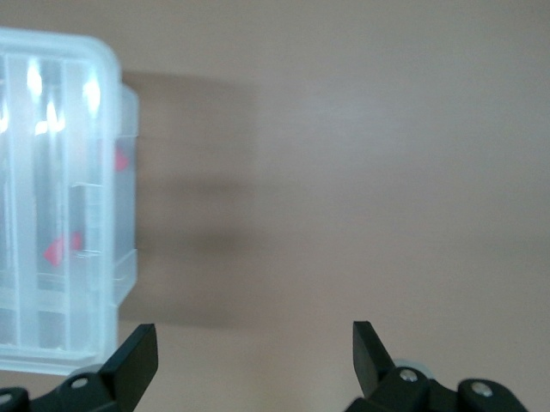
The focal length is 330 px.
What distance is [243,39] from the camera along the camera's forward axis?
0.506m

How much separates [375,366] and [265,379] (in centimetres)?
55.8

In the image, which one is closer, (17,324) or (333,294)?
(17,324)

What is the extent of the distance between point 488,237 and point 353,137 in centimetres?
28.4

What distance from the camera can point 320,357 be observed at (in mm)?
595

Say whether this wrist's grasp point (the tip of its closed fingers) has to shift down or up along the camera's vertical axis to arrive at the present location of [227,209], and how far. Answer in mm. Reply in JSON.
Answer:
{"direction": "up", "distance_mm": 57}

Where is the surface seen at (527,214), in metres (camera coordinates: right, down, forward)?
(0.413, 0.011, 0.544)

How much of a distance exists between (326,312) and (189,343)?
0.251m

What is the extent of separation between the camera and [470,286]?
0.567 m

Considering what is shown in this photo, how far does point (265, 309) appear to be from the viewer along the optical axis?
0.581 metres

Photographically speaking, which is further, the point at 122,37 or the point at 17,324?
the point at 122,37

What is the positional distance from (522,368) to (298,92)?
62.7 centimetres

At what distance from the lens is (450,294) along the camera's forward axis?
57.1cm

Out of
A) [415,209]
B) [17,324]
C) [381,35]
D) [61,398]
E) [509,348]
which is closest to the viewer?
[61,398]

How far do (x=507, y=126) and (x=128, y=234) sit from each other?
0.631m

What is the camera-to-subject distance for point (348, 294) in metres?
0.574

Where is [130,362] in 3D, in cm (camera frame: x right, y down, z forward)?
(-5.4, 5.7, 12.2)

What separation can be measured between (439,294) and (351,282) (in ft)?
0.510

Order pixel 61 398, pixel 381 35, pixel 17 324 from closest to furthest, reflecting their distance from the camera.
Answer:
1. pixel 61 398
2. pixel 17 324
3. pixel 381 35

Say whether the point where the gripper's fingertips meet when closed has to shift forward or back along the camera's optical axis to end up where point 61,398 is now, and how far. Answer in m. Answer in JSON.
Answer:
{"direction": "back", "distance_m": 0.066}

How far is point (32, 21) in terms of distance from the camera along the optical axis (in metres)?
0.505

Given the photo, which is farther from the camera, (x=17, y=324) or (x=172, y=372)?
(x=172, y=372)

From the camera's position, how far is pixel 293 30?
50.2cm

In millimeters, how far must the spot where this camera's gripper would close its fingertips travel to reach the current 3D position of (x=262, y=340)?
463

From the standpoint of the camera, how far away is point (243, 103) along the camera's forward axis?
0.522 m

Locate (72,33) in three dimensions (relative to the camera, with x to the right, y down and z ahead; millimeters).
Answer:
(-315, -269, 507)

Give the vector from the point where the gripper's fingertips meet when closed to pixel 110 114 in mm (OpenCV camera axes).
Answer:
(-167, -159, 189)
